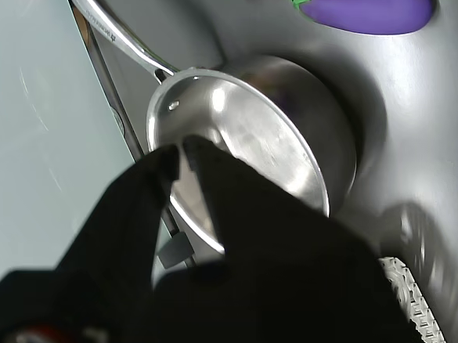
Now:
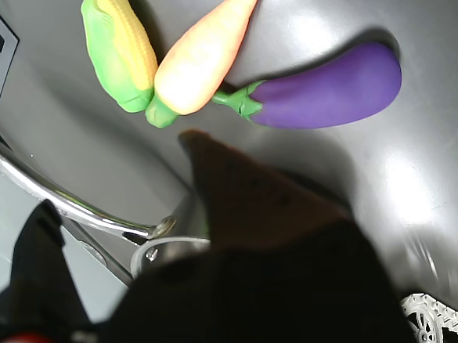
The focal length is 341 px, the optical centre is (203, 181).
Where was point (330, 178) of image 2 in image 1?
[357, 102]
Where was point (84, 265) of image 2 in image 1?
[102, 127]
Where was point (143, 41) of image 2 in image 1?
out of view
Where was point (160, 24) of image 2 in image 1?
out of view
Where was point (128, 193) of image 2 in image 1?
[173, 63]
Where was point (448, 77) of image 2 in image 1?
out of view
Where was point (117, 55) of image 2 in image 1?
out of view
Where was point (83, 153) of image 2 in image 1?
[149, 17]
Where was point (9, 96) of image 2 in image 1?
out of view
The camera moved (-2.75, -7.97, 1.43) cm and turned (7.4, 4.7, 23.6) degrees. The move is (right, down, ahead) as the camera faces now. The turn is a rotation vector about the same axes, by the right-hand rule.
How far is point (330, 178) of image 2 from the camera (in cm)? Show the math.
In image 1: (357, 102)
Lens distortion: too large to triangulate
Estimated depth: about 28.1 cm
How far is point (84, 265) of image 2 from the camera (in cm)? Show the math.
In image 1: (102, 127)
Lens distortion: too large to triangulate
Estimated depth: about 53.6 cm
